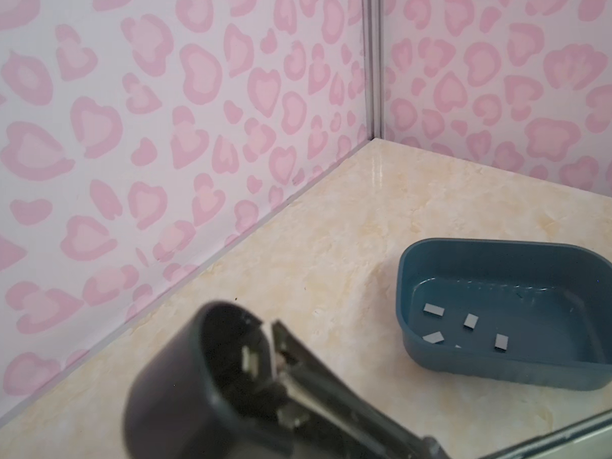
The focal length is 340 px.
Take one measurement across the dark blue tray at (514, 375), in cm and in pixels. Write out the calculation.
Actual span ≈ 17.0 cm
Edges: (520, 382), (530, 241)
Apparent span = √((530 - 520)² + (382 - 241)²) = 141 px
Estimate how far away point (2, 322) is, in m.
0.411
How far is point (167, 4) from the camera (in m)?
0.435
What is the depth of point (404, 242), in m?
0.556
